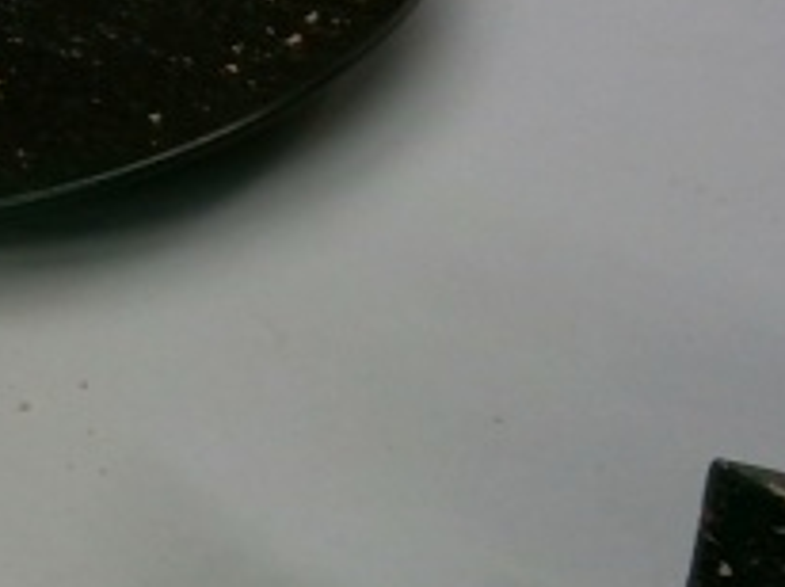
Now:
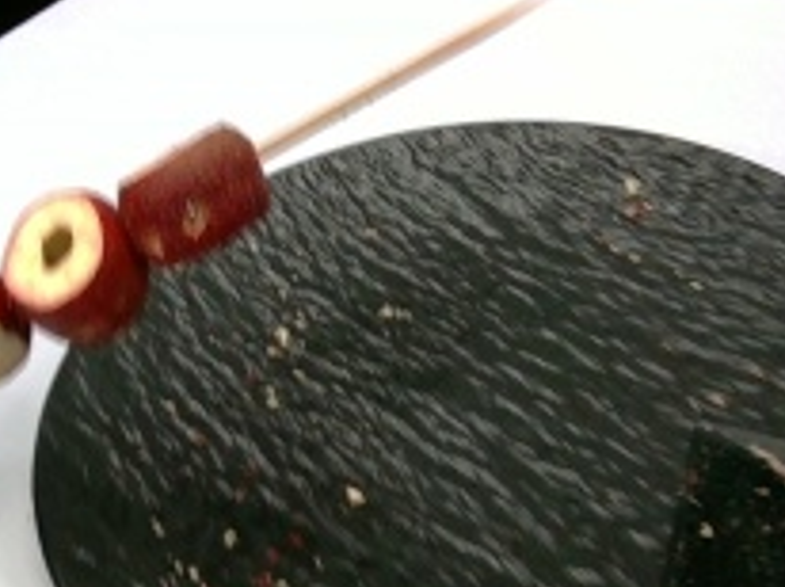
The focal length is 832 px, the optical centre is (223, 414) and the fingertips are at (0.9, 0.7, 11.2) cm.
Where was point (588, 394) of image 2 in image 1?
[194, 3]
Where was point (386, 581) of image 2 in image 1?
out of view
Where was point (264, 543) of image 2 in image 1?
out of view
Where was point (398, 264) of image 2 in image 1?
out of view
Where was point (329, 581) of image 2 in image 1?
out of view
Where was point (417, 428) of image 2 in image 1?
[54, 37]
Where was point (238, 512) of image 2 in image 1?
out of view
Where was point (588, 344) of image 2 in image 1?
out of view
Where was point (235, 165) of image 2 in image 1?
out of view
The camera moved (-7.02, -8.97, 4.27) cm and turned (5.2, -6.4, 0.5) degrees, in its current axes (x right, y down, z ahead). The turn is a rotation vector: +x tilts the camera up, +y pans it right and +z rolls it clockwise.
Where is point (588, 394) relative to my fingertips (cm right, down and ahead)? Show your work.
In image 1: (194, 3)
Lens distortion: small
Corrected for the turn = (194, 3) rotated by (-5.2, 6.4, -0.5) degrees = (283, 92)
Parallax in x = 283 - 588 = -305 px
Pixels from centre = 283 - 223 = 60 px
Depth = (focal length * move right - pixels from centre * move ahead) / parallax = (832 * (-7.02) - 60 * 4.27) / (-305) = (-5840.64 - 256.2) / (-305) = -6096.84 / (-305) = 20.0 cm
Right of the camera = (x - centre x) * depth / focal length = (588 - 223) * 20.0 / 832 = 8.8 cm
Down from the camera = (y - centre y) * depth / focal length = (394 - 414) * 20.0 / 832 = -0.5 cm
Offset = (right, down, depth) - fingertips = (8.8, -0.5, 20.0) - (0.9, 0.7, 11.2) = (7.9, -1.2, 8.8) cm
Between the fingers? no
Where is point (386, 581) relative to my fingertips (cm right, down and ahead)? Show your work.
In image 1: out of view, so can't triangulate
Depth by eye ~ 17.9 cm
Right of the camera = (x - centre x) * depth / focal length = (386 - 223) * 17.9 / 832 = 3.5 cm
Down from the camera = (y - centre y) * depth / focal length = (581 - 414) * 17.9 / 832 = 3.6 cm
Offset = (right, down, depth) - fingertips = (3.5, 3.6, 17.9) - (0.9, 0.7, 11.2) = (2.6, 2.9, 6.7) cm
Between the fingers? no
